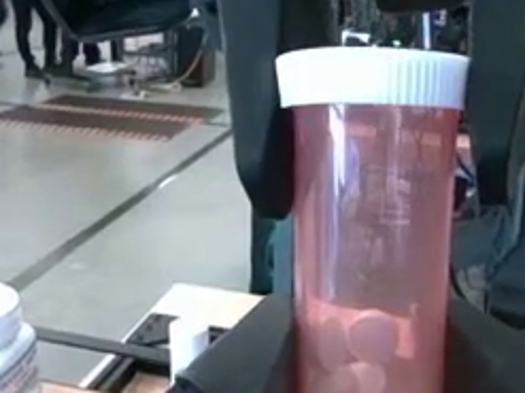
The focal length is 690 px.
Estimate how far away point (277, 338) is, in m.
0.086
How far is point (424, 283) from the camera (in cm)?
9.3
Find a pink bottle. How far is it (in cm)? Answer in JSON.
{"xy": [373, 96], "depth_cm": 8.9}
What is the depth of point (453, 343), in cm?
9.2
